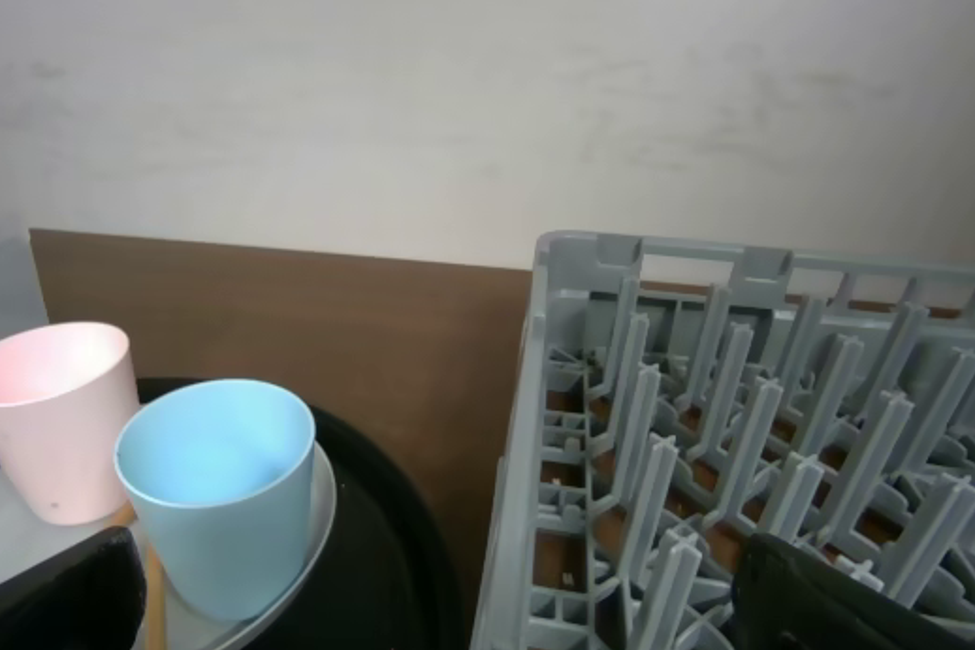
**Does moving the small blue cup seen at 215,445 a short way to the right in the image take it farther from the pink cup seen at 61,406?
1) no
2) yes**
2)

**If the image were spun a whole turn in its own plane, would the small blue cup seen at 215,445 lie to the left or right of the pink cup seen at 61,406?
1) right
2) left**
1)

